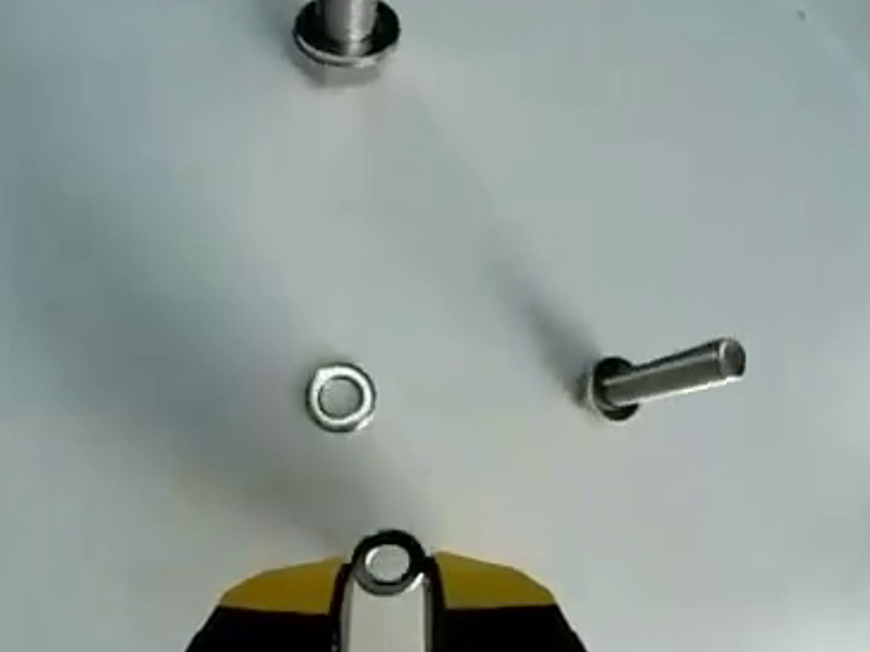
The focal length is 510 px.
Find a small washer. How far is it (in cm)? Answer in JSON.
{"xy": [338, 376], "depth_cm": 13.8}
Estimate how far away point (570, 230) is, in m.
0.15
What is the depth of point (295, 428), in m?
0.14
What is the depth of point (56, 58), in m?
0.16
